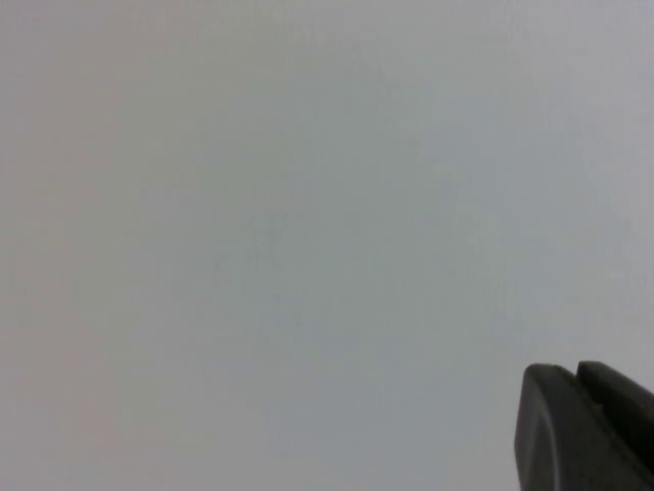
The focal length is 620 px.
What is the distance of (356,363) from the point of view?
1.826 feet

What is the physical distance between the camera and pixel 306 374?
559 mm

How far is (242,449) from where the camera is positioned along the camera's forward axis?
0.561 metres

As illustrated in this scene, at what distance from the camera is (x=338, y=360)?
0.557 metres

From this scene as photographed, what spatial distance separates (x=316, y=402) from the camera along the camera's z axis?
1.831 ft
